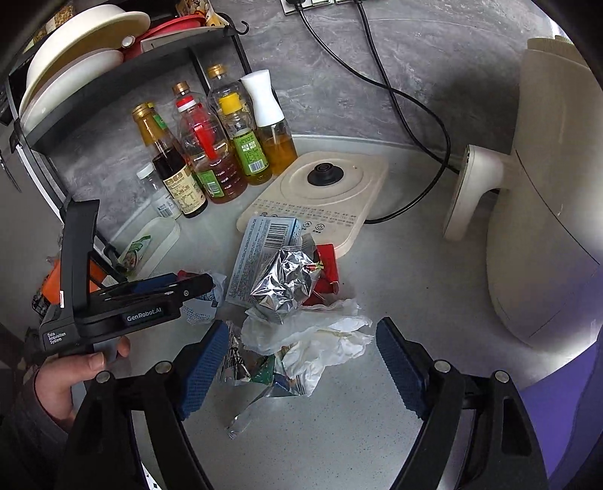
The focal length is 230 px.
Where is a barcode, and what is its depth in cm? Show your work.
Pixel: (277, 232)
Edges: (273, 248), (279, 223)
Size in pixels = √((279 - 273)² + (248 - 223)²) = 26 px
Physical size ≈ 2.9 cm
Depth = focal length × physical size / size in pixels = 230 × 2.9 / 26 = 25.7 cm
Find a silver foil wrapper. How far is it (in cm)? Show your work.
Pixel: (287, 279)
Edges: (257, 309), (315, 251)
Size in pixels = √((315 - 257)² + (309 - 251)²) = 82 px
Physical size ≈ 6.8 cm
Depth = focal length × physical size / size in pixels = 230 × 6.8 / 82 = 19.1 cm
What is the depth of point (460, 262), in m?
0.225
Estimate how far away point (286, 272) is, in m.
0.194
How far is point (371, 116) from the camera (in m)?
0.312
